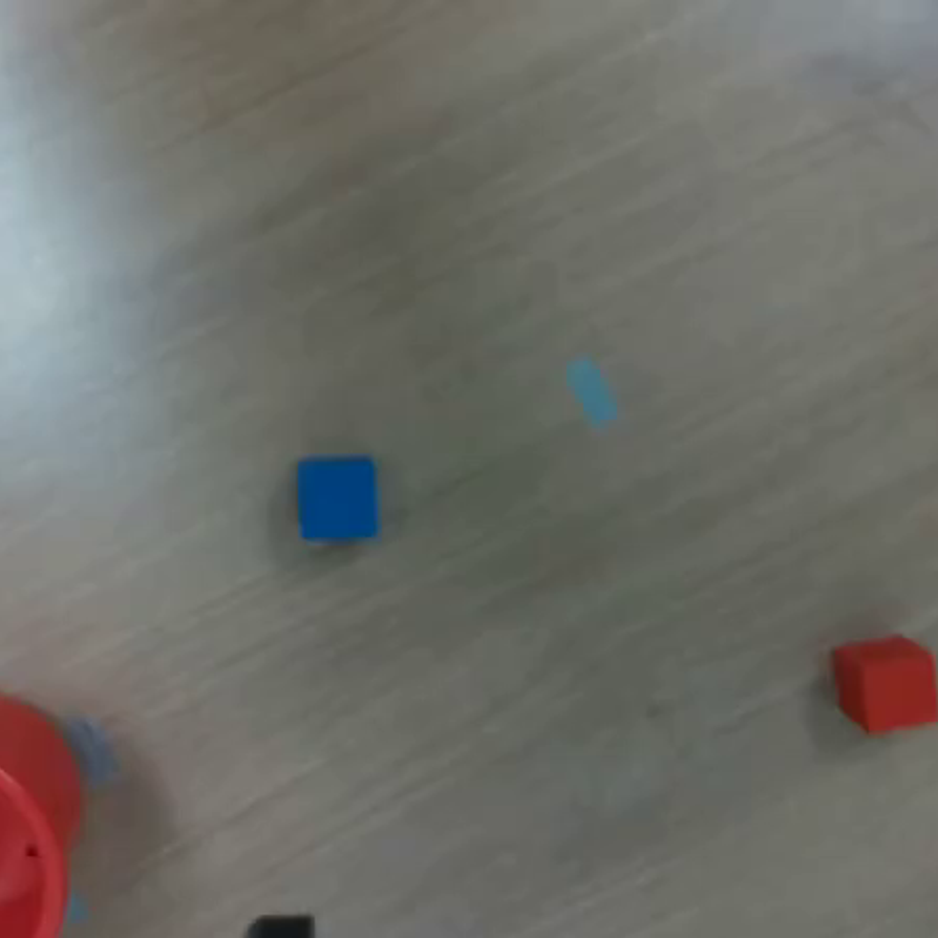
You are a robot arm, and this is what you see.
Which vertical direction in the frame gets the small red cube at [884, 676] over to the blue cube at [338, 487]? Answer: Up
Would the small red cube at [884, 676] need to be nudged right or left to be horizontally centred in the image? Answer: Left
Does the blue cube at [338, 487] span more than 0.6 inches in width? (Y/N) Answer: Y
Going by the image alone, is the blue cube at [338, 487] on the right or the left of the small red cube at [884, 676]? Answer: Left
